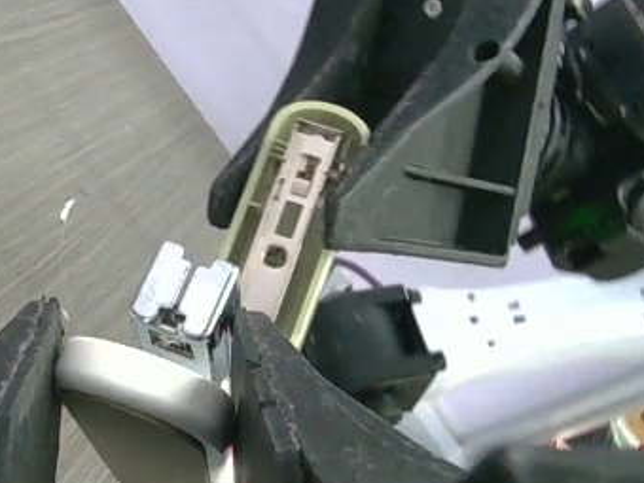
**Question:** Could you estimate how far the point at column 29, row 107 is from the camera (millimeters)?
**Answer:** Roughly 576 mm

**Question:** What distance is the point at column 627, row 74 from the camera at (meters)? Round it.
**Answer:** Roughly 0.33 m

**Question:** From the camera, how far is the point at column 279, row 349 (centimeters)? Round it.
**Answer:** Roughly 12 cm

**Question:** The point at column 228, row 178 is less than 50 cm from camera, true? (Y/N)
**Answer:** Y

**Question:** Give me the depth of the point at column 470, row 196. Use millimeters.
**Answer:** Roughly 264 mm

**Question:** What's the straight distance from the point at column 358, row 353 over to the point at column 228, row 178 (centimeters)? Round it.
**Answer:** Roughly 31 cm

